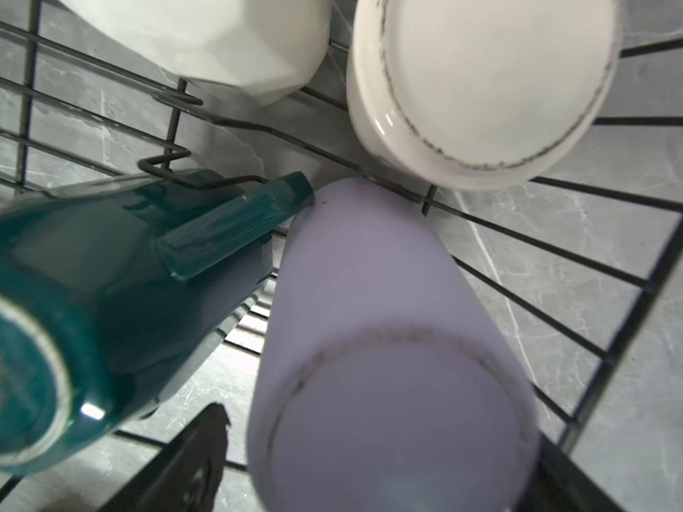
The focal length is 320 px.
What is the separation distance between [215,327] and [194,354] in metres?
0.014

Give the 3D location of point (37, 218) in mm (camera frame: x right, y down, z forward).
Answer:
(-80, -9, 86)

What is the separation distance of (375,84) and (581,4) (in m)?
0.059

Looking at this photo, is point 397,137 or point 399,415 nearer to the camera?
point 399,415

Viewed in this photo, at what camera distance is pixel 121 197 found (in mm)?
106

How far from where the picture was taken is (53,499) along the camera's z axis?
0.275 m

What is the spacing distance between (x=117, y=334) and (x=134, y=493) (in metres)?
0.034

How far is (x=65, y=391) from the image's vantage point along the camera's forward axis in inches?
3.16

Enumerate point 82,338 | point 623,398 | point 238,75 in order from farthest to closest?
point 623,398, point 238,75, point 82,338

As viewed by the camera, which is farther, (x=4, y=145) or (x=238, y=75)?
(x=4, y=145)

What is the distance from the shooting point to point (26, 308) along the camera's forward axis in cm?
7.5

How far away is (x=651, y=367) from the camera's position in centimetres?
23.2

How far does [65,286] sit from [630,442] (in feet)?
1.191

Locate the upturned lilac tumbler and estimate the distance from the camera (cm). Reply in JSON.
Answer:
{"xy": [390, 356], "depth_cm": 5.8}

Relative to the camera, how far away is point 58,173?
0.656 ft

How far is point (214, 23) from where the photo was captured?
0.085 metres

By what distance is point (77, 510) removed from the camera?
0.278 metres

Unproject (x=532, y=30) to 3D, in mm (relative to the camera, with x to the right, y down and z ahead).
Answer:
(52, -58, 82)
